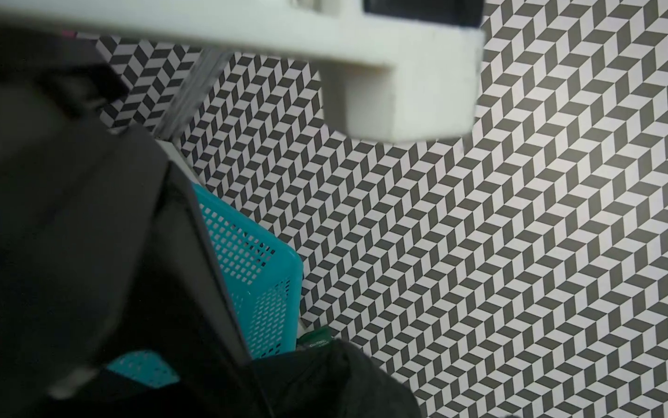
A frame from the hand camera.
<question>How much distance separates the camera from pixel <334, 301>, in mm?</question>
<answer>Around 597 mm.</answer>
<question>How much distance separates the camera from pixel <590, 33>, in mm?</question>
<answer>Around 410 mm.</answer>
<question>How much distance separates the camera from pixel <498, 407>, in mm?</question>
<answer>Around 462 mm.</answer>
